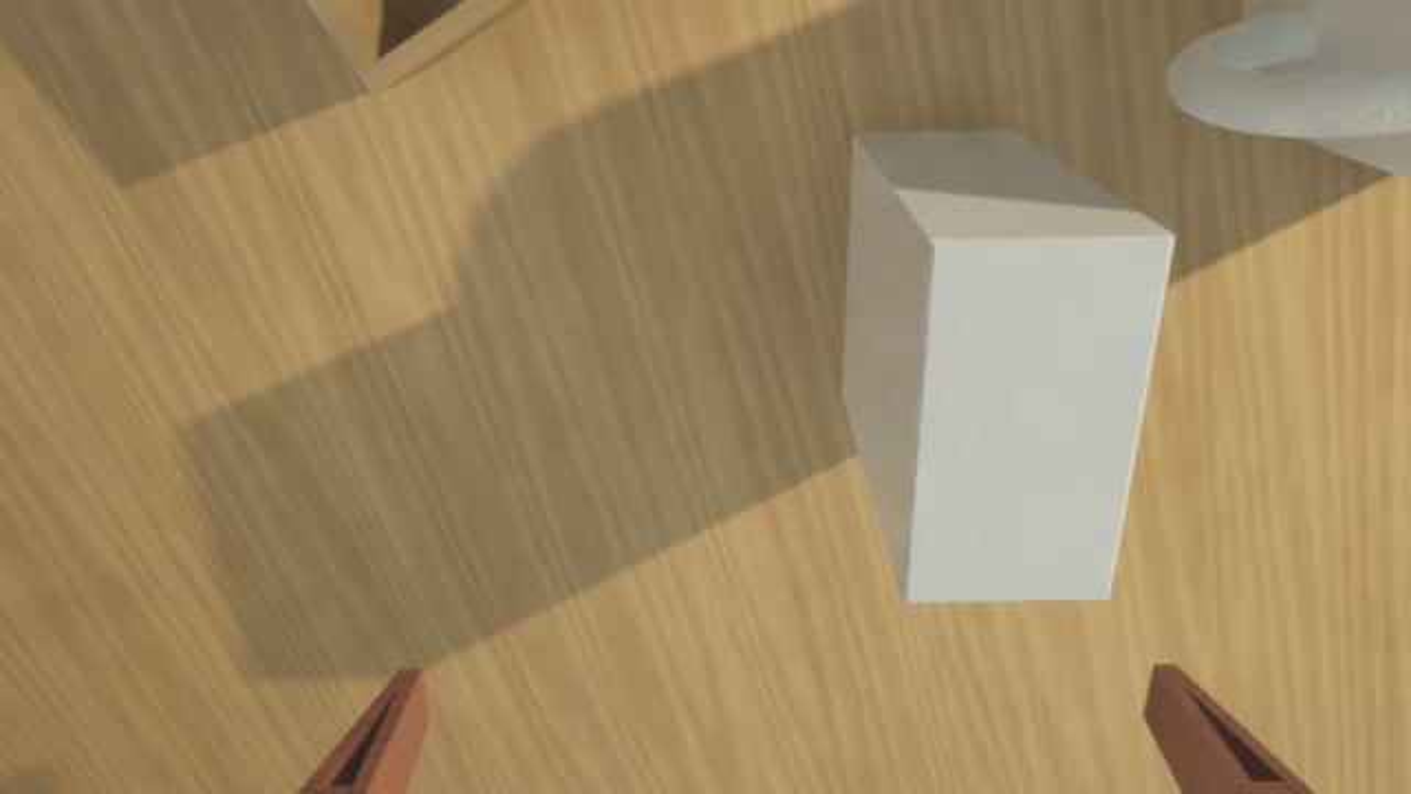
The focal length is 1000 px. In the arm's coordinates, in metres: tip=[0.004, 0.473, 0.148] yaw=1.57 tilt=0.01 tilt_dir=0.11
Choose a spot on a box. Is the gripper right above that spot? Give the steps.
Box: pixel (995, 362)
Going straight down, the gripper lands at: (750, 343)
Gap right in the picture: about 0.036 m
Gap up in the picture: about 0.034 m
Picture right, in the arm's axes = (cos(yaw), sin(yaw)) = (cos(1.57), sin(1.57)) = (0.001, 1.000)
Picture up, in the arm's axes = (-sin(yaw), cos(yaw)) = (-1.000, 0.001)
Move = gap right * picture right + gap up * picture up = 0.036 * (0.001, 1.000) + 0.034 * (-1.000, 0.001) = (-0.034, 0.036) m
New position = tip + move = (0.004, 0.473) + (-0.034, 0.036) = (-0.030, 0.509) m
Length of the move = sqrt((-0.034)^2 + 0.036^2) = 0.050 m
Lined up (within 0.02 m)? 0.050 >= 0.02, so no
